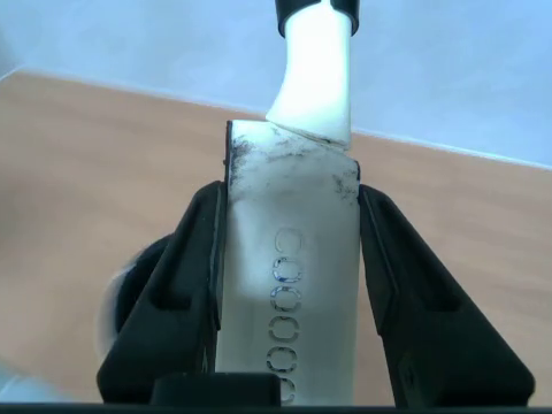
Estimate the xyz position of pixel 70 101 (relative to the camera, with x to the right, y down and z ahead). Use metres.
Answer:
(-0.538, -0.276, 0.955)

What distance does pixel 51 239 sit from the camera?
0.639 m

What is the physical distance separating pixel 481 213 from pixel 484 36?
0.274 m

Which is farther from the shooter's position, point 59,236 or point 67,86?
point 67,86

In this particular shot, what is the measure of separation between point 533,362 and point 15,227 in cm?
82.9

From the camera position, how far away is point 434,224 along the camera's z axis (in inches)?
24.31

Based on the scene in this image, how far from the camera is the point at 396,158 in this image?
699 millimetres

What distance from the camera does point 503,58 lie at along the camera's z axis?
0.556m

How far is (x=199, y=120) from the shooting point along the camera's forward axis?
33.71 inches

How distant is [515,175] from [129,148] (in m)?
0.755

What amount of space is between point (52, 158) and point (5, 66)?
14.06 inches

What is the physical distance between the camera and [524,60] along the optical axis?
0.547 metres

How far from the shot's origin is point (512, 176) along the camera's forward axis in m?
0.662

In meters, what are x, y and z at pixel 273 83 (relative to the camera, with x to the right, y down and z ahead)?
(-0.007, -0.243, 0.734)

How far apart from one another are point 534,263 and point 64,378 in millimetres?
674

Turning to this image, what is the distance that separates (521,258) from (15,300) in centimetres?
76.9

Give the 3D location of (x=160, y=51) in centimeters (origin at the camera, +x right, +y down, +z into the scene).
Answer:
(-24.8, -33.3, 78.8)

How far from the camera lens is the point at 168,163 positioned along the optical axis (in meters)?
0.762

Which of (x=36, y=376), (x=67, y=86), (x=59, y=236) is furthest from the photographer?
(x=67, y=86)

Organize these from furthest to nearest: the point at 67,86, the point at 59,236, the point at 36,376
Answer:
the point at 67,86
the point at 59,236
the point at 36,376

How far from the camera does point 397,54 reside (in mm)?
609

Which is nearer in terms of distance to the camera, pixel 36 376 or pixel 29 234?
pixel 36 376
